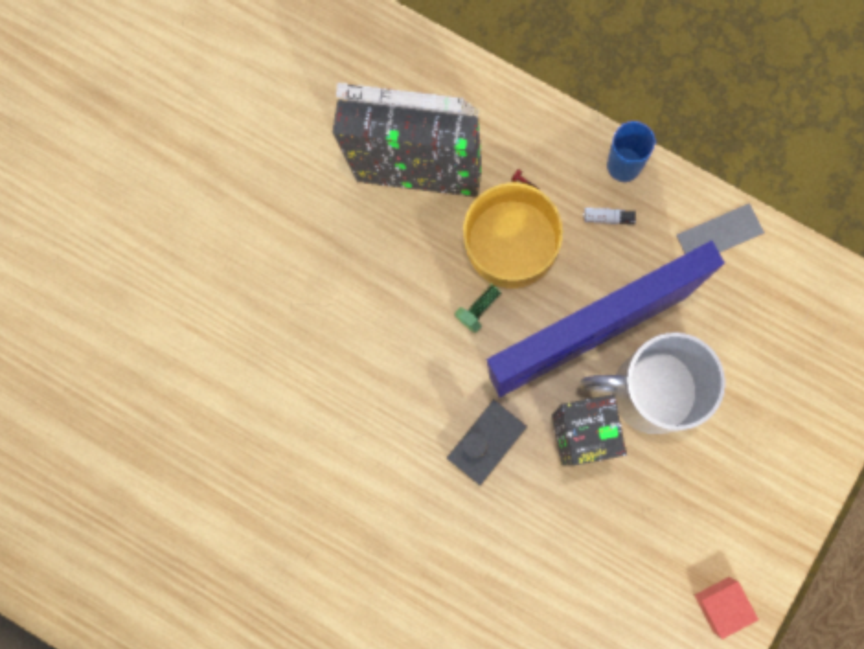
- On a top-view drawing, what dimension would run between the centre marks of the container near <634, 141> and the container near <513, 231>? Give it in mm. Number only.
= 138
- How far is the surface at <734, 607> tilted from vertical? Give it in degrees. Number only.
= 90
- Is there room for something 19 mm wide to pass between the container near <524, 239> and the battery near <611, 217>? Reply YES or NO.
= YES
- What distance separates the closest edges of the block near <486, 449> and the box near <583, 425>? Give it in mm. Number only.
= 25
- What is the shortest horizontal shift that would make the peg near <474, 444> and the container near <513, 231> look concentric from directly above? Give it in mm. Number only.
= 202
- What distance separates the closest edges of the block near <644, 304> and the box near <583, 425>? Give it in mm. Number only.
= 37
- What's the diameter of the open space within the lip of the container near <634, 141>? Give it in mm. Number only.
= 37
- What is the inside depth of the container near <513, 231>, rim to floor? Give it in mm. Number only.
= 48
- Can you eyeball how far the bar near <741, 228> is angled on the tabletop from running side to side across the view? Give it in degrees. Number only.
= 23
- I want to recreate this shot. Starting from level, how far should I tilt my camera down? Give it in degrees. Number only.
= 80
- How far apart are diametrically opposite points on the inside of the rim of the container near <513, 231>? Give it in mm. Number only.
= 88
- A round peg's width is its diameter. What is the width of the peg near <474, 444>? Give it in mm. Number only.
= 21
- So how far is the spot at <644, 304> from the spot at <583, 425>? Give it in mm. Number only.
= 109
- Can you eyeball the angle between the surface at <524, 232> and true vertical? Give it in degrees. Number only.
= 90
